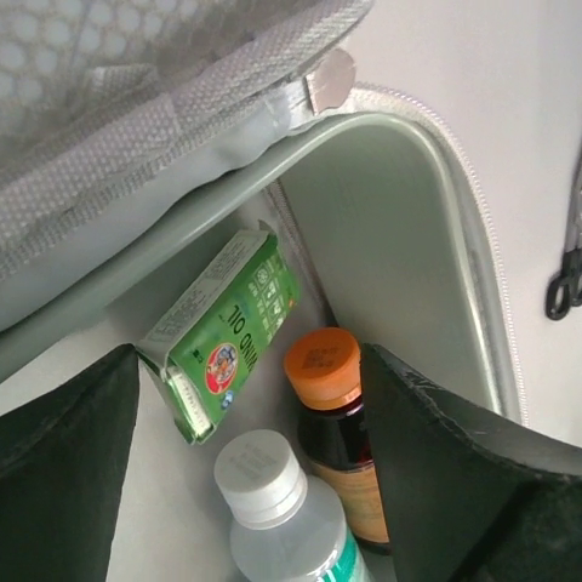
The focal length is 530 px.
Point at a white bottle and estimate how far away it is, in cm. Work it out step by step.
Position in the image: (292, 542)
Edges: (231, 538), (336, 495)
Size in pixels = √((336 − 231)² + (538 − 495)²) = 113 px
True size ≈ 4.3 cm
Depth = focal length × true size / size in pixels = 530 × 4.3 / 113 = 20.2 cm
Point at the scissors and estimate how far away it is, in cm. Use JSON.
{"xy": [571, 284], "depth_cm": 36.8}
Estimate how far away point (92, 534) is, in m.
0.106
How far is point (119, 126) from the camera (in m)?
0.068
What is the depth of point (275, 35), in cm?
8.0
